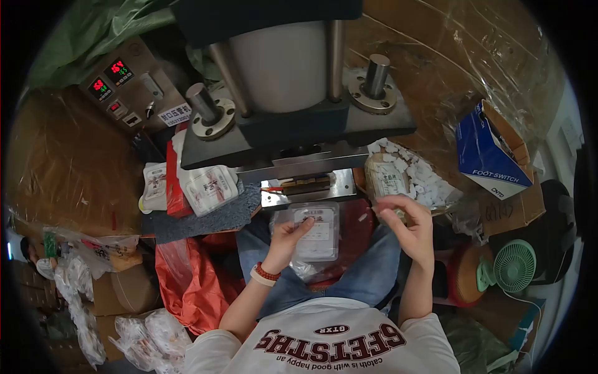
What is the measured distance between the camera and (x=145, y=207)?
428 mm

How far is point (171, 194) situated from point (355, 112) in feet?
1.509

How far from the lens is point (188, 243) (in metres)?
0.590

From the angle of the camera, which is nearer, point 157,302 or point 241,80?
point 241,80

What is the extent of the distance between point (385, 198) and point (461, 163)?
0.391ft

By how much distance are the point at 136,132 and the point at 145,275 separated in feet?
2.596

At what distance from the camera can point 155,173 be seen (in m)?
0.468

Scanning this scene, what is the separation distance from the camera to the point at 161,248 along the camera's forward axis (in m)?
0.616

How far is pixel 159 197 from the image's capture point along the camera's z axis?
436 mm

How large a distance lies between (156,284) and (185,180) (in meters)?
0.780

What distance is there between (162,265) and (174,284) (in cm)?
9.8

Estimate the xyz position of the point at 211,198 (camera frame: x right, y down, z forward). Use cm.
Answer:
(-21.2, 1.3, 44.1)

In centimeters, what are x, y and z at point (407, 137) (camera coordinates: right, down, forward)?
(20.5, -10.3, 30.2)

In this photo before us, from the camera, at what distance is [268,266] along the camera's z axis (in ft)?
1.185

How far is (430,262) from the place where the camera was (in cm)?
23.9

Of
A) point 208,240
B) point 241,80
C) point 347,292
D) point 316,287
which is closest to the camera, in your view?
point 241,80

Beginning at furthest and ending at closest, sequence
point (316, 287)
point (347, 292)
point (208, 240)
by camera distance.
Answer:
point (208, 240)
point (316, 287)
point (347, 292)

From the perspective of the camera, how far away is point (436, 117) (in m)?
0.218

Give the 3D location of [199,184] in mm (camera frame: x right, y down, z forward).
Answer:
(-243, -22, 433)

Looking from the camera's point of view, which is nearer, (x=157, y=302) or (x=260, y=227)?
(x=260, y=227)

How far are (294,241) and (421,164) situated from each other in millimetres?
349

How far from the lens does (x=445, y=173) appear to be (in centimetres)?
29.9
